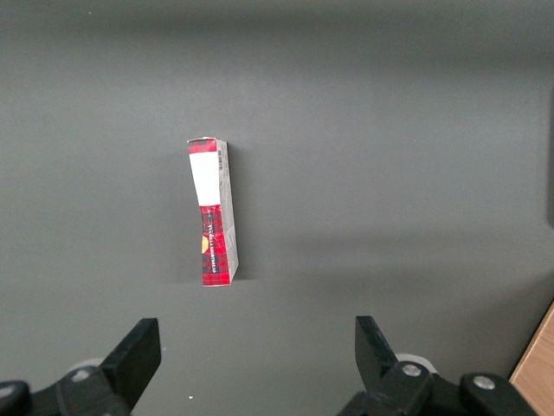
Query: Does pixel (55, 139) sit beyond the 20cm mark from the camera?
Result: Yes.
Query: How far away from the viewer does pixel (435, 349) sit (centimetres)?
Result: I'd estimate 59.0cm.
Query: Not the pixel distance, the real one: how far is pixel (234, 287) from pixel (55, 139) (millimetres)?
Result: That's roughly 364mm.
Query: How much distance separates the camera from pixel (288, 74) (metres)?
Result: I'd say 0.499m.
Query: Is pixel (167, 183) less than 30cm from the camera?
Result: No.
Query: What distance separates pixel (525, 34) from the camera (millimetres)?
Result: Maybe 491mm.
